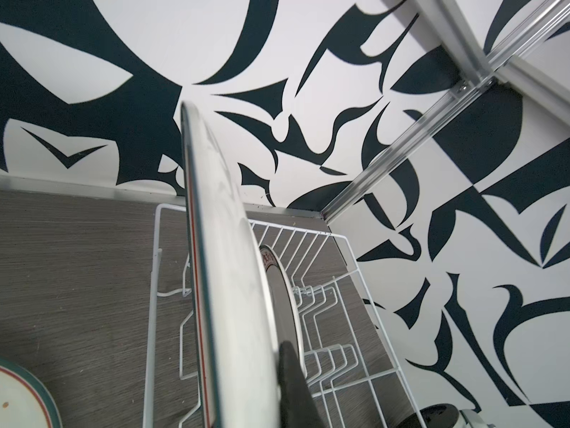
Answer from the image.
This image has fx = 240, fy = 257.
(1) Is point (231, 32) out past 10 centimeters from the camera?
Solution: Yes
(2) Quick one: depth of point (5, 51), in cm? Roughly is fine.
Solution: 22 centimeters
(3) Estimate how far point (334, 70) lies from point (171, 57) in the physical scene. I need it in cm. Roughly is fine.
Solution: 23 centimeters
(4) Given point (37, 240) and point (334, 70), return the one closer to the camera.
Solution: Point (37, 240)
